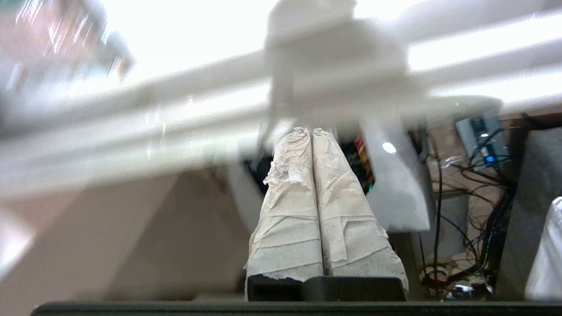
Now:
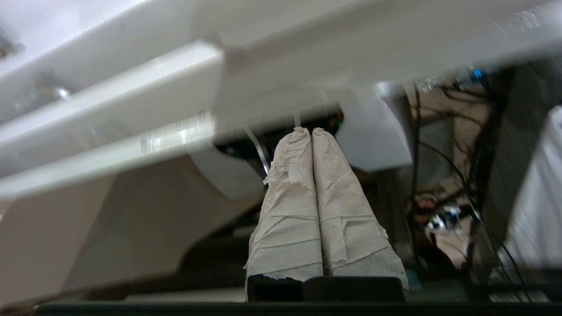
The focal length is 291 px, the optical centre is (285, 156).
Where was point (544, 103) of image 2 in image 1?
[548, 192]
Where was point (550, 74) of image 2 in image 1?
[551, 169]
